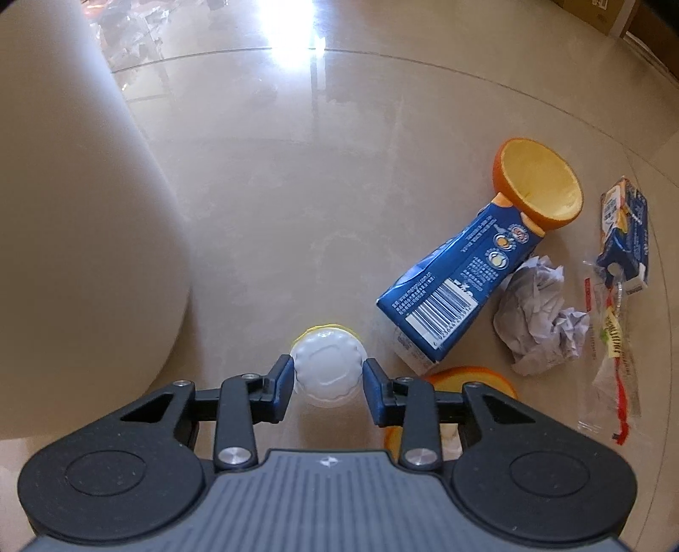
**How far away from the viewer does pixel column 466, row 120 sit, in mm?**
I'd say 272 millimeters.

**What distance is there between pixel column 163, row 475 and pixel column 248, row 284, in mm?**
About 176 millimeters, straight-line.

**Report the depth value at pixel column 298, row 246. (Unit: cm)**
The depth is 22.1 centimeters.

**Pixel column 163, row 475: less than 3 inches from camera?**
yes

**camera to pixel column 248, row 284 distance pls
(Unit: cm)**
Maybe 21.4 centimeters.

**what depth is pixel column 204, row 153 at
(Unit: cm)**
Close to 25.3 centimeters.

